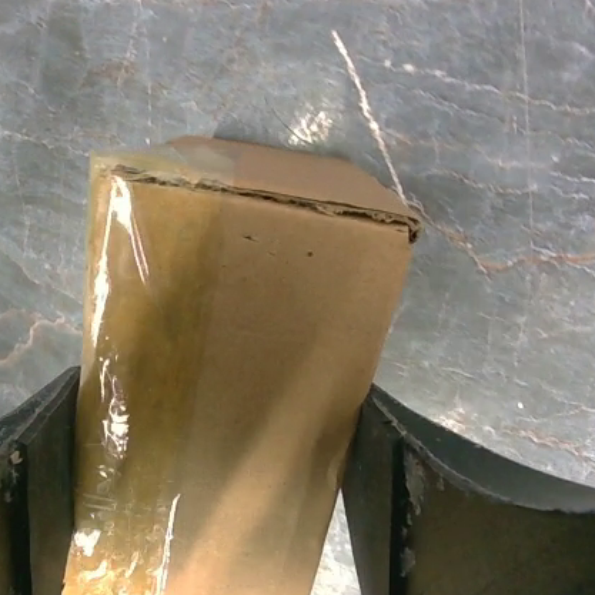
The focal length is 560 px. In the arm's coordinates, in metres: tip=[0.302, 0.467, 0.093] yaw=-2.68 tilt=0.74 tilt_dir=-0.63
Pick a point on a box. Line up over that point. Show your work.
Box: pixel (246, 268)
Where the gripper would land: (208, 380)
Error right in the picture ≈ 0.020 m
Error up in the picture ≈ 0.035 m
Picture right, in the arm's axes = (cos(yaw), sin(yaw)) = (cos(-2.68), sin(-2.68)) = (-0.895, -0.445)
Picture up, in the arm's axes = (-sin(yaw), cos(yaw)) = (0.445, -0.895)
Move = error right * picture right + error up * picture up = 0.020 * (-0.895, -0.445) + 0.035 * (0.445, -0.895) = (-0.002, -0.040) m
New position = tip + move = (0.302, 0.467) + (-0.002, -0.040) = (0.300, 0.427) m
Distance to move = sqrt((-0.002)^2 + (-0.040)^2) = 0.040 m
Already lined up (within 0.02 m)? 0.040 >= 0.02, so no
